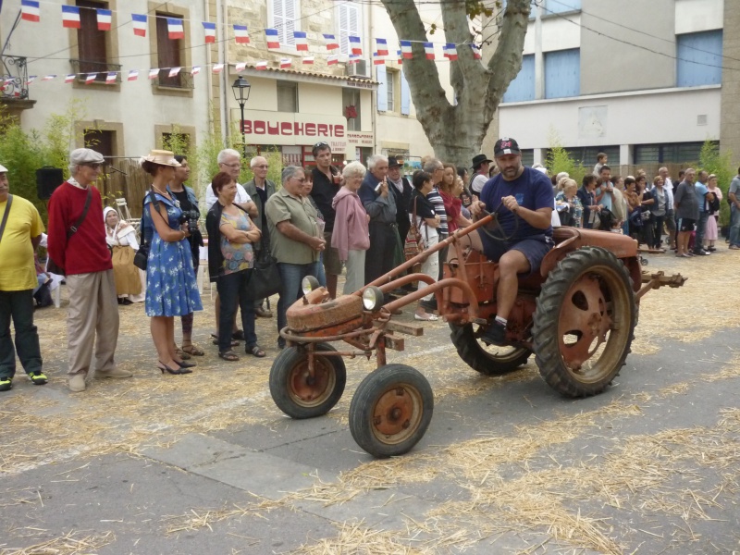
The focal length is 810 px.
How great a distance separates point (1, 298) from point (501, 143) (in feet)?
14.3

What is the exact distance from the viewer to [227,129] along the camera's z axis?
995 inches

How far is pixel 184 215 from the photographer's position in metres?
7.37

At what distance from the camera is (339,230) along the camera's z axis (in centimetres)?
892

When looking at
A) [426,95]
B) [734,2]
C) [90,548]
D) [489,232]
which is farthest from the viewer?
[734,2]

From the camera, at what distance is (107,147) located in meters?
23.1

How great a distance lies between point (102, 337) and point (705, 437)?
4.93m

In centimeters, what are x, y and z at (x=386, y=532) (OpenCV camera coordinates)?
(8, 123, 389)

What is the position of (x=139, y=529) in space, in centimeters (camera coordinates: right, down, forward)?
(-115, 126, 402)

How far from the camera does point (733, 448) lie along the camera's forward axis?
5.02m

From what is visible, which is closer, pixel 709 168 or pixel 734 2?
pixel 709 168

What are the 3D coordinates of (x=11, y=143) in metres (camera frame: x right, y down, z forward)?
(-5.28, -1.97, 11.89)

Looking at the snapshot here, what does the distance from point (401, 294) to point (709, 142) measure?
63.9ft

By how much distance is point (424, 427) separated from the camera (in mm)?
5094

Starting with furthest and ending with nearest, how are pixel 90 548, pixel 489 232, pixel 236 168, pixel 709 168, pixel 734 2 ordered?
pixel 734 2
pixel 709 168
pixel 236 168
pixel 489 232
pixel 90 548

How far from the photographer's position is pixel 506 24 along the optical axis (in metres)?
13.9

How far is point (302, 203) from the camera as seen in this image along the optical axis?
8.07 m

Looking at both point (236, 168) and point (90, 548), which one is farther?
point (236, 168)

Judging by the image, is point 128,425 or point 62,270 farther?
point 62,270

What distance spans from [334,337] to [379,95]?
93.6 ft

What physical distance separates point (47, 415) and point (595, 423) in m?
4.01

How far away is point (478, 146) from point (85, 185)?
854cm

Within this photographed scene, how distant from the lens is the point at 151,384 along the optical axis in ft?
22.9
